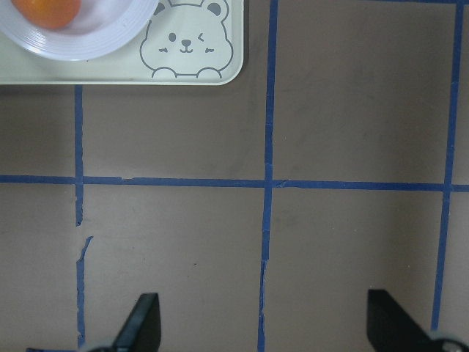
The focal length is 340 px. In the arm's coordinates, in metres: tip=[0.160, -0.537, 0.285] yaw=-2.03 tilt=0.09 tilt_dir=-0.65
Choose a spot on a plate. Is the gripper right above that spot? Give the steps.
Plate: pixel (105, 25)
Spot straight below the gripper: (242, 214)
Gap right in the picture ≈ -0.165 m
Gap up in the picture ≈ 0.240 m
Picture right, in the arm's axes = (cos(yaw), sin(yaw)) = (cos(-2.03), sin(-2.03)) = (-0.443, -0.896)
Picture up, in the arm's axes = (-sin(yaw), cos(yaw)) = (0.896, -0.443)
Move = gap right × picture right + gap up × picture up = -0.165 × (-0.443, -0.896) + 0.240 × (0.896, -0.443) = (0.288, 0.042) m
Target = tip + move = (0.160, -0.537) + (0.288, 0.042) = (0.448, -0.495) m
Length of the move = √(0.288² + 0.042²) = 0.291 m
Lined up (within 0.02 m)? 0.291 ≥ 0.02, so no
